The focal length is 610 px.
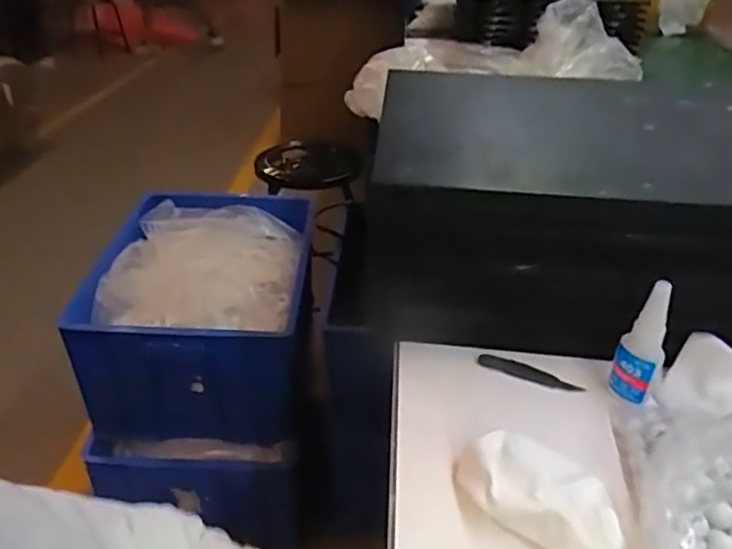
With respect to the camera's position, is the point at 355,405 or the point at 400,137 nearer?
the point at 400,137

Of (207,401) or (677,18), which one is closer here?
(207,401)

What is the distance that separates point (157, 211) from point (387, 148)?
92.2cm

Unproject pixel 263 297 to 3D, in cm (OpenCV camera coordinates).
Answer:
(-20.7, 4.7, 120.6)

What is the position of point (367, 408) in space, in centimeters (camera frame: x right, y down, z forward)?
(0.1, 25.7, 116.1)

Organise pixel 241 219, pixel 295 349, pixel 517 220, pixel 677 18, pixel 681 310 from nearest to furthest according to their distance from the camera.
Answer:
pixel 517 220
pixel 681 310
pixel 295 349
pixel 241 219
pixel 677 18

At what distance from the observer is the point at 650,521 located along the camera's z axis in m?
0.369

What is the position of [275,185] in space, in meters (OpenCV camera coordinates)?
(-0.247, -0.241, 1.631)

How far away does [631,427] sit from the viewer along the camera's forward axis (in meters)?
0.461

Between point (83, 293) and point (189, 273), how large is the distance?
0.195 meters

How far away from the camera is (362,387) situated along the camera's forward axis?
1.139 meters

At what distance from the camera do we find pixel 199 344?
1.018 metres

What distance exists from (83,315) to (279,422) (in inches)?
16.56

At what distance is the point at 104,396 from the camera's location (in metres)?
1.079

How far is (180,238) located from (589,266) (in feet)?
3.305

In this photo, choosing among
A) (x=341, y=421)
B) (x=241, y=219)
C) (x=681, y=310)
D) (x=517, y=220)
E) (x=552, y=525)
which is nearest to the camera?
(x=552, y=525)

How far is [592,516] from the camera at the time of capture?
38.5 cm

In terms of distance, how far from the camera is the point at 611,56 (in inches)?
44.04

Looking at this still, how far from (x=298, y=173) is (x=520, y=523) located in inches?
56.68

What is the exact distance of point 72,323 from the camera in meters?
1.008

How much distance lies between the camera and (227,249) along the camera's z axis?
127.0 centimetres

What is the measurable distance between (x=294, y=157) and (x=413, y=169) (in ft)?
4.161

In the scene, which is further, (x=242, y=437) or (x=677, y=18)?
(x=677, y=18)
